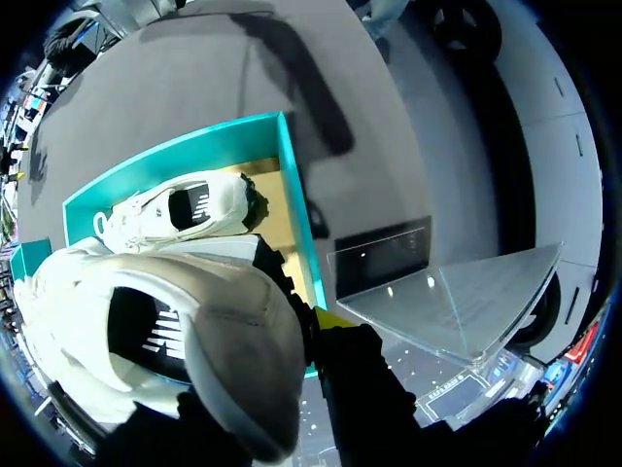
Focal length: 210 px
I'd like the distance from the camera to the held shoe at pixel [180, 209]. The held shoe at pixel [180, 209] sits 25.3 cm from the camera.
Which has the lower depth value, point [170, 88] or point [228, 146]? The nearer to the camera, of point [170, 88] and point [228, 146], is point [228, 146].
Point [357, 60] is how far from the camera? The camera is separated from point [357, 60] by 31.7 cm.
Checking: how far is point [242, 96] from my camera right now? The estimated depth of point [242, 96] from the camera is 30.0 cm.
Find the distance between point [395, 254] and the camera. From where the picture was taken, point [395, 254] is about 35.8 cm away.
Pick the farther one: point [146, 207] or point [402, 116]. Between point [146, 207] and point [402, 116], the one lying at greater depth is point [402, 116].
